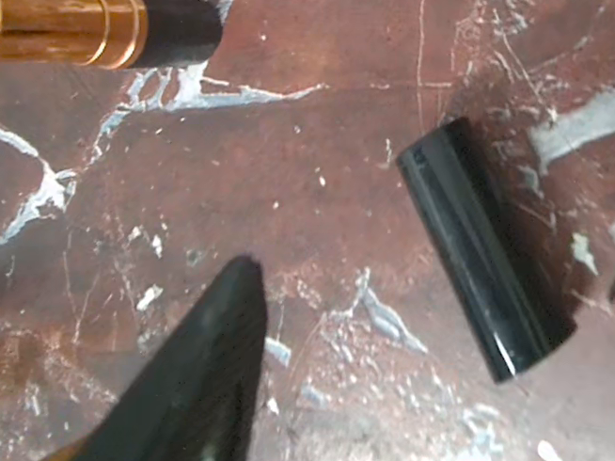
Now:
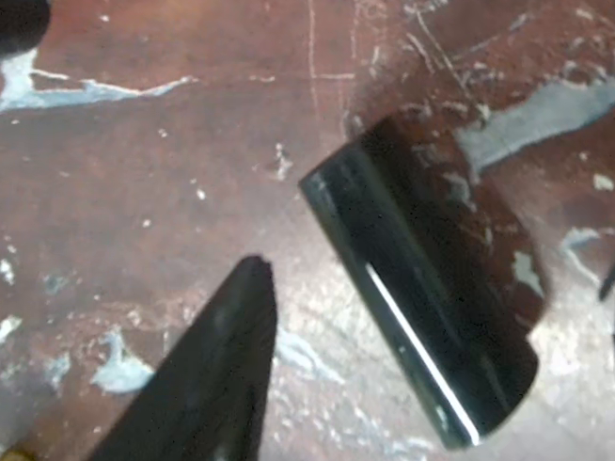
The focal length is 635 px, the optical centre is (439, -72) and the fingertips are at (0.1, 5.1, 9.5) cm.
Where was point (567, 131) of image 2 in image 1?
out of view
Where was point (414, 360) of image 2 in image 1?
[484, 328]
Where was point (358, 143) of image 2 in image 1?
[452, 130]
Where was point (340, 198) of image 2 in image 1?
[432, 184]
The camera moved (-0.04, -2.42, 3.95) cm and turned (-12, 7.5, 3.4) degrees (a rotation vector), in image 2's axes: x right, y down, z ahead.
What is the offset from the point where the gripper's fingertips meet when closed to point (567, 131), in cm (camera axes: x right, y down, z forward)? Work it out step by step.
In image 1: out of view, so can't triangulate
Estimated depth ~ 11.3 cm
Right of the camera ~ 2.3 cm
Down from the camera ~ 3.4 cm
Offset = (right, down, depth) - fingertips = (2.3, 3.4, 11.3) - (0.1, 5.1, 9.5) = (2.2, -1.7, 1.8) cm
Between the fingers? no
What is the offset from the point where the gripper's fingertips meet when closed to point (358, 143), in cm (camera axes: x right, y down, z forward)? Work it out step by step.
In image 1: (452, 130)
Lens distortion: small
Corrected for the turn = (452, 130) rotated by (12, -7.5, -3.4) degrees = (377, -7)
Disparity in y = -7 - 143 = -150 px
Pixels from centre = -7 - (-72) = 65 px
Depth = (focal length * move down - pixels from centre * move ahead) / disparity = (635 * (-2.42) - 65 * 3.95) / (-150) = (-1536.7 - 256.75) / (-150) = -1793.45 / (-150) = 12.0 cm
Right of the camera ~ -1.5 cm
Down from the camera ~ 3.8 cm
Offset = (right, down, depth) - fingertips = (-1.5, 3.8, 12.0) - (0.1, 5.1, 9.5) = (-1.6, -1.3, 2.5) cm
Between the fingers? no
